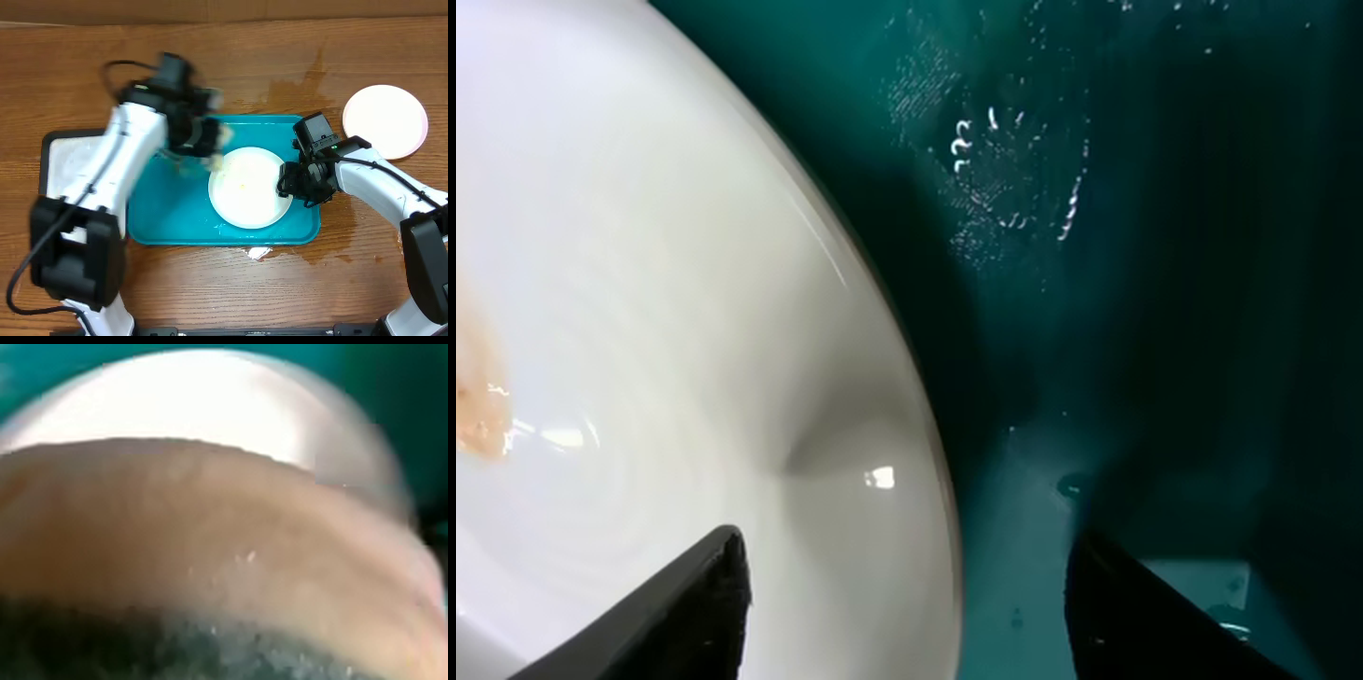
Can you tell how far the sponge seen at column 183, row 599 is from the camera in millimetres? 72 millimeters
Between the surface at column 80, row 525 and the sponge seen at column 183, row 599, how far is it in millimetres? 16 millimeters
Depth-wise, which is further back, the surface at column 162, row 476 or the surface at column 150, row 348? The surface at column 150, row 348
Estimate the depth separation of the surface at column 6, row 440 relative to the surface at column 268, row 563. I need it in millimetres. 104 millimeters
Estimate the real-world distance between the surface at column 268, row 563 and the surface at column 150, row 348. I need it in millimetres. 138 millimeters
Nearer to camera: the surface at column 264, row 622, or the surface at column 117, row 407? The surface at column 264, row 622
